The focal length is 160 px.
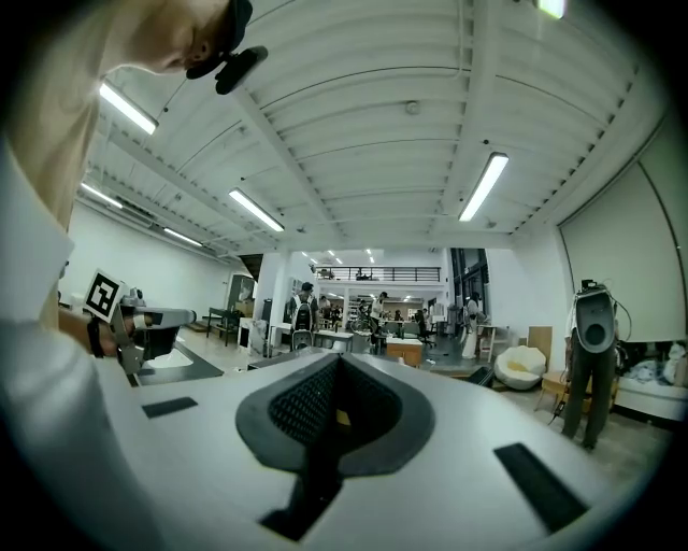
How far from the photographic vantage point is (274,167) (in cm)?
168.9

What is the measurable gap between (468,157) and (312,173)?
1818 mm

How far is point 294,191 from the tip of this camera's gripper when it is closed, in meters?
2.53

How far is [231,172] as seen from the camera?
1.69m

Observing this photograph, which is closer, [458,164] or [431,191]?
[458,164]

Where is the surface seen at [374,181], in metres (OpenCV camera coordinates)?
(0.373, -1.247, 1.877)

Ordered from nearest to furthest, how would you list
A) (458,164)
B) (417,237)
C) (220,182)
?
(458,164) < (220,182) < (417,237)

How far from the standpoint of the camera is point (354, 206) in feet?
7.95

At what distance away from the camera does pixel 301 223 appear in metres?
2.97

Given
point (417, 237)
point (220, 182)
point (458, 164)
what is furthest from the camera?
point (417, 237)

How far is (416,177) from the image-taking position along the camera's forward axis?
1718mm

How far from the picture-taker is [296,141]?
135.6 centimetres

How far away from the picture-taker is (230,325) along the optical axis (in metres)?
3.49

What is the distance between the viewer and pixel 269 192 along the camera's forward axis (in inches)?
83.77

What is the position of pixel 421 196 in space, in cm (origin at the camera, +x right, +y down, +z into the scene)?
(108.9, -117.0, 203.7)

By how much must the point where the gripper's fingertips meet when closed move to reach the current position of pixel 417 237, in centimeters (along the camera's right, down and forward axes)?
(148.0, -89.3, 298.2)

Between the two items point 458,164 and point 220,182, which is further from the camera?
point 220,182

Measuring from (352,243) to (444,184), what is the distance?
7.033ft

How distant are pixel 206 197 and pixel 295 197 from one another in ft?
5.17

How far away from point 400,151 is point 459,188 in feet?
3.21

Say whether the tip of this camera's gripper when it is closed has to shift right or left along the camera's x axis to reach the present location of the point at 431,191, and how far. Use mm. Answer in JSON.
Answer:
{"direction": "right", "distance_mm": 1182}

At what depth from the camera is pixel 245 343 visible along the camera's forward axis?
3.24 meters

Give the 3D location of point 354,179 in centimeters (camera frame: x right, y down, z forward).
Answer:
(11.0, -126.6, 187.0)

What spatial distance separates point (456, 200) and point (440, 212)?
0.35 m

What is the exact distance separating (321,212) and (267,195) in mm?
907

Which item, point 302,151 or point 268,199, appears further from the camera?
point 268,199
